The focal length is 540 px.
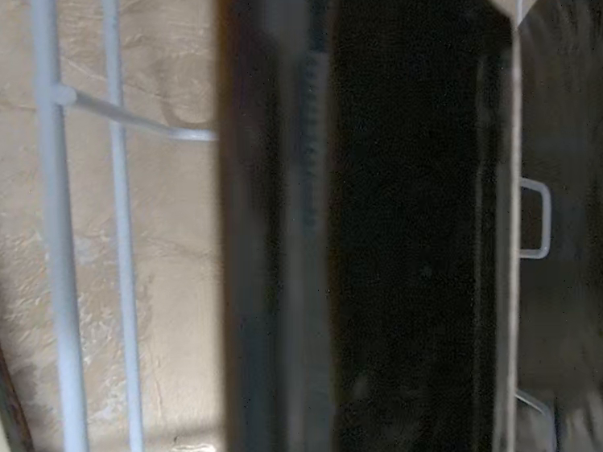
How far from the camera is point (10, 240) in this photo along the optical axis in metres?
0.24

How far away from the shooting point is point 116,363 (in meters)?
0.24

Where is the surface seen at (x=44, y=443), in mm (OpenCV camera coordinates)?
(-98, 83, 241)

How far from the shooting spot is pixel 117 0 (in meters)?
0.24

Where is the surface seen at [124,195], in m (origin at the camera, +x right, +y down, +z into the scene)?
(-0.068, -0.010, 0.243)

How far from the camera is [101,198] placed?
243mm

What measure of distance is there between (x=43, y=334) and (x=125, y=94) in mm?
95

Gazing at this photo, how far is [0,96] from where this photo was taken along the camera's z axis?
0.774 feet

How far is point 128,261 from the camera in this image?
0.801 ft

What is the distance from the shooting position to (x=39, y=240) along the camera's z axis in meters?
0.24

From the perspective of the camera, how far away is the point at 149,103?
24.4cm

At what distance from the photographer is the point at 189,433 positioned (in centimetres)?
25.0

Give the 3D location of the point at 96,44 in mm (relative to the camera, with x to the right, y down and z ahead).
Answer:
(-76, -65, 241)
